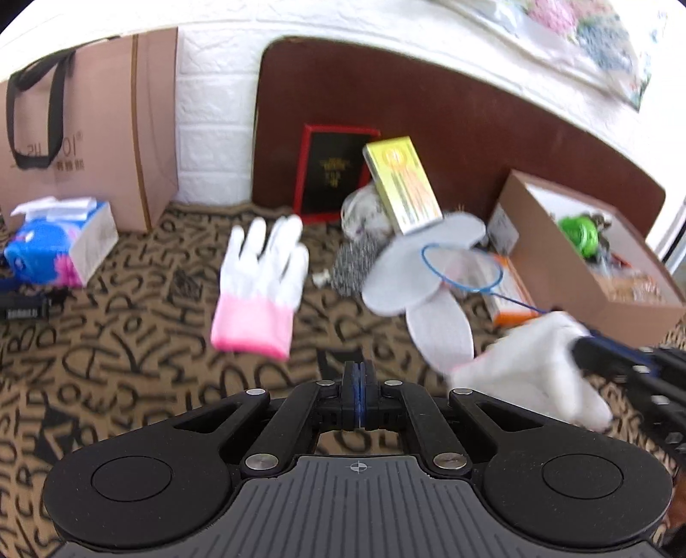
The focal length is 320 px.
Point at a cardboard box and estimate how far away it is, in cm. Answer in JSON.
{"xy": [525, 233], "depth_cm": 38.7}
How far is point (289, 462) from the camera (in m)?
0.062
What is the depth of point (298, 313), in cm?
30.5
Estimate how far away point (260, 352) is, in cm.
26.7
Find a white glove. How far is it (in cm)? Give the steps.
Location: (260, 289)
Edge pixels: (220, 277), (302, 290)
Span in the image = sqrt((302 - 220)^2 + (290 - 277)^2) = 83 px
True span ≈ 8.3 cm
Distance = focal length * true span / span in the image = 320 * 8.3 / 83 = 32.0 cm
